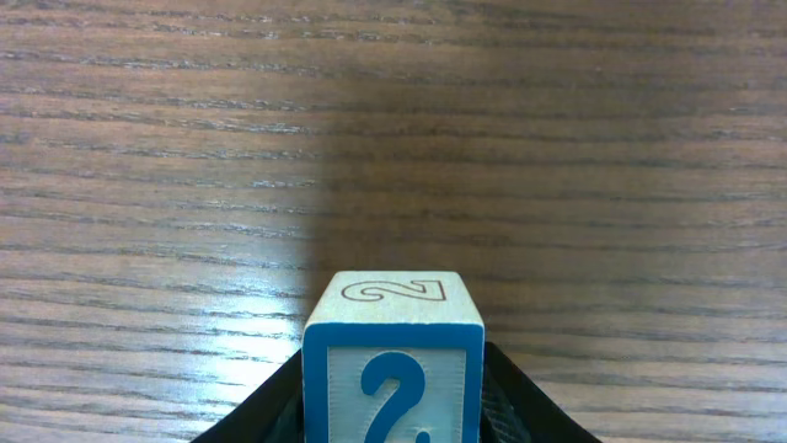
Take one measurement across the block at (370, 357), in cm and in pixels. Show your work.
Actual size ≈ 3.2 cm
Edge pixels: (303, 357), (482, 357)
Apparent size = 482 − 303 = 179 px
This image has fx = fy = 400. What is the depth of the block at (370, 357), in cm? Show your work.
Distance from the camera = focal length × actual size / apparent size = 400 × 3.2 / 179 = 7.2 cm
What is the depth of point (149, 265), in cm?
9.6
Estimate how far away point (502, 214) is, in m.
0.093
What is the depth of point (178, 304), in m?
0.097
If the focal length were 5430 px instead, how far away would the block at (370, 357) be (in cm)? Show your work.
Distance from the camera = focal length × actual size / apparent size = 5430 × 3.2 / 179 = 97.1 cm
